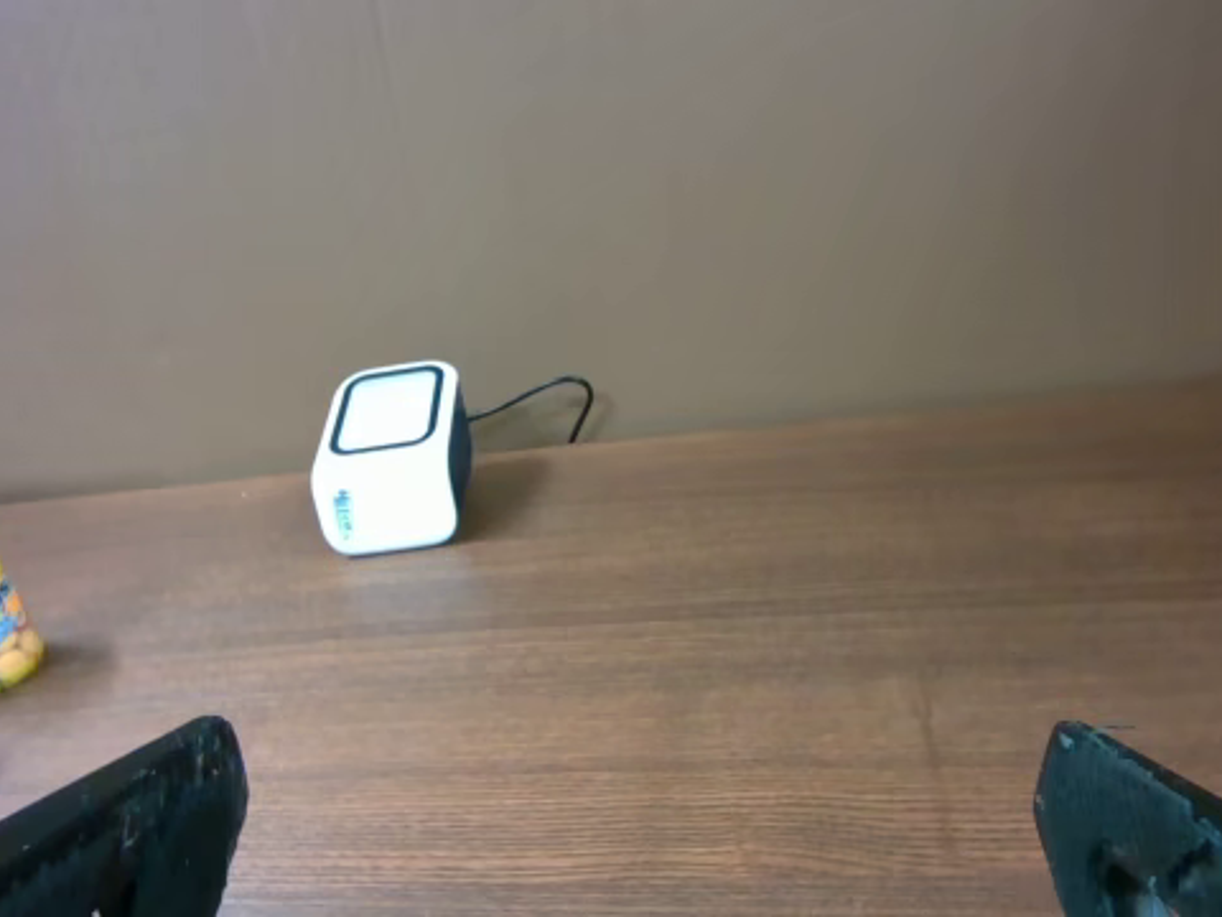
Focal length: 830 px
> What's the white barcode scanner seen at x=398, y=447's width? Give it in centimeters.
I'd estimate 9.8 cm.
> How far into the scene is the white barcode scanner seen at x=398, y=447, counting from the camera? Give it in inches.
I'd say 20.6 in.
